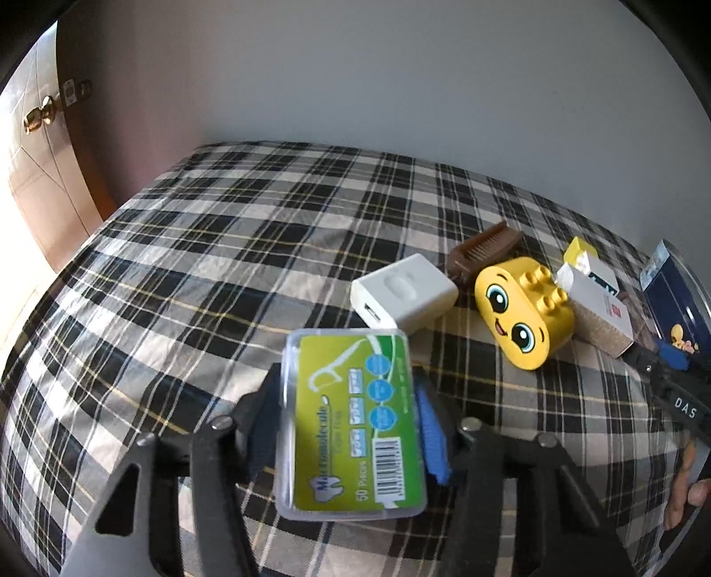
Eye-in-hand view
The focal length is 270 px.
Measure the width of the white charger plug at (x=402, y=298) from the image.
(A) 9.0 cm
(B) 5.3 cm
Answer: B
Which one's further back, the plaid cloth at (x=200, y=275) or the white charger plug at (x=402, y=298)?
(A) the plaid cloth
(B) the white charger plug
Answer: A
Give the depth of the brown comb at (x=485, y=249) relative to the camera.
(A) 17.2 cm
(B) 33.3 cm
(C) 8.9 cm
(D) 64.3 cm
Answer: A
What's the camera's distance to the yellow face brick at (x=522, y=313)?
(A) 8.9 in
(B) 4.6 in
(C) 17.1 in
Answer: B
